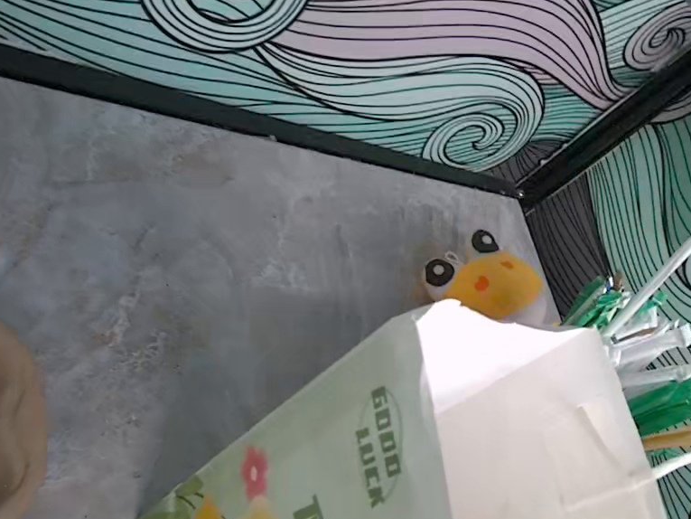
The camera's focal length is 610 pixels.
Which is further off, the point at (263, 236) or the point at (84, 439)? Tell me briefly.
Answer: My answer is the point at (263, 236).
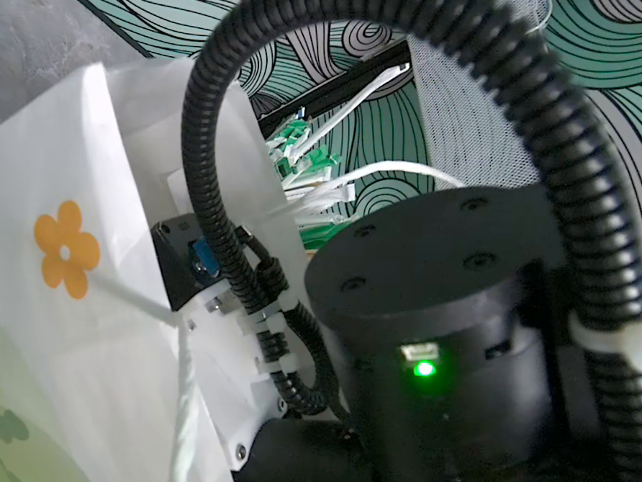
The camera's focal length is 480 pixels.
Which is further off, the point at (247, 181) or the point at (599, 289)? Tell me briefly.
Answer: My answer is the point at (247, 181).
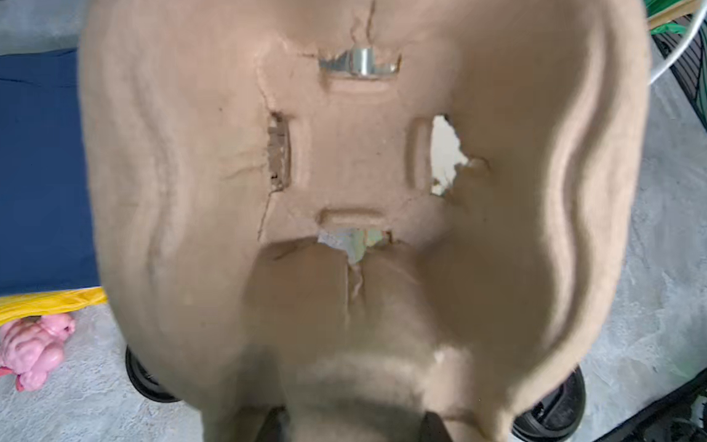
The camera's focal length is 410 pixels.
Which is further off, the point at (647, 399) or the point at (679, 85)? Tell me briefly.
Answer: My answer is the point at (679, 85).
